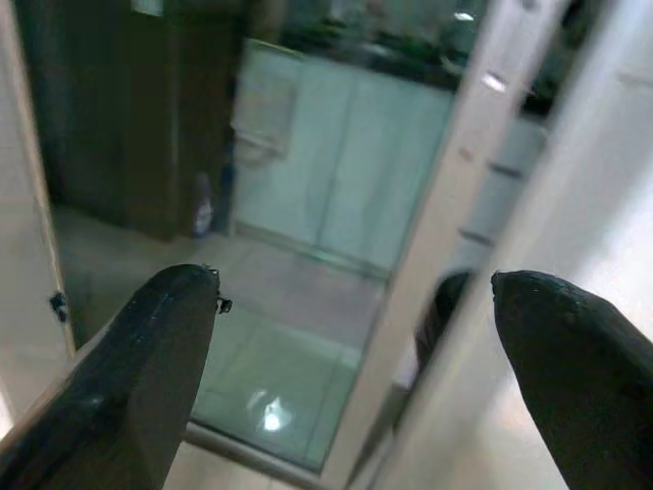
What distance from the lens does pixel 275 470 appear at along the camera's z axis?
2.806 feet

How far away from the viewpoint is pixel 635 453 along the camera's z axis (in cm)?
6.2

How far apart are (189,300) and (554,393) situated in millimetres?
72

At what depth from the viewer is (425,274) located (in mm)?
534

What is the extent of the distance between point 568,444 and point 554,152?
1.198 feet

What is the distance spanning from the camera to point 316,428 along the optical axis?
841mm

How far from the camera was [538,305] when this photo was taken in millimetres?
84

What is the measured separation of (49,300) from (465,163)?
738 mm

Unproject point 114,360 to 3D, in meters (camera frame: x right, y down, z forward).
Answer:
(-0.031, 0.018, 0.061)

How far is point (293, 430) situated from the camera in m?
0.860

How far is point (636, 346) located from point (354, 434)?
78.6 centimetres

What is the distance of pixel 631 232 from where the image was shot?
291mm

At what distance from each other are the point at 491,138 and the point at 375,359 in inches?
15.40

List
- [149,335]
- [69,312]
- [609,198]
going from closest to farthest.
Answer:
1. [149,335]
2. [609,198]
3. [69,312]

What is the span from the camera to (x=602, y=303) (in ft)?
0.255

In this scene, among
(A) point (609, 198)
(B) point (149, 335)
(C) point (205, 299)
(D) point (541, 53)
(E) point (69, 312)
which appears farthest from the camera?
(E) point (69, 312)

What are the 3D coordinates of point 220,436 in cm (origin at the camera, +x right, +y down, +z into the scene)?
(-22.3, 41.8, 87.9)

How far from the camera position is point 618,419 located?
6.5cm

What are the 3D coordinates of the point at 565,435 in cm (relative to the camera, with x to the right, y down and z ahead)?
(4.4, 3.6, 7.6)

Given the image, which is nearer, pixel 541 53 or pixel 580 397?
pixel 580 397

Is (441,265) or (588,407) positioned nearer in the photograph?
(588,407)
